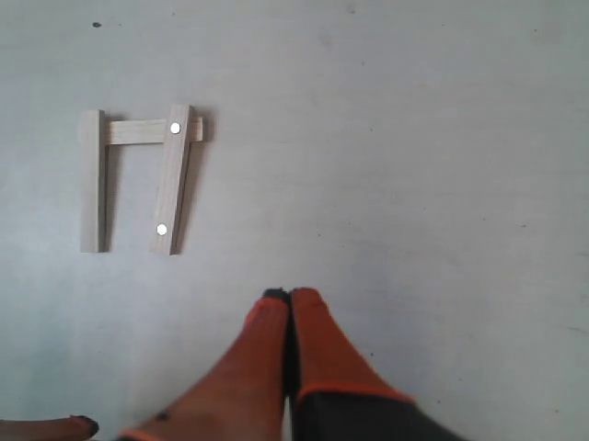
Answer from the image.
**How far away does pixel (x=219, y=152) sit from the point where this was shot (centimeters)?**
Around 32.8 cm.

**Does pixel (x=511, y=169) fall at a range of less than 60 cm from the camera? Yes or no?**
Yes.

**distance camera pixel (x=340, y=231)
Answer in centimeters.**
Pixel (x=340, y=231) sits about 29.6 cm away.

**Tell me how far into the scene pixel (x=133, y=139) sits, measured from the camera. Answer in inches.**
Somewhere near 13.5 in.

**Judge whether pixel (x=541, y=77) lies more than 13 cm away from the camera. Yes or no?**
Yes.

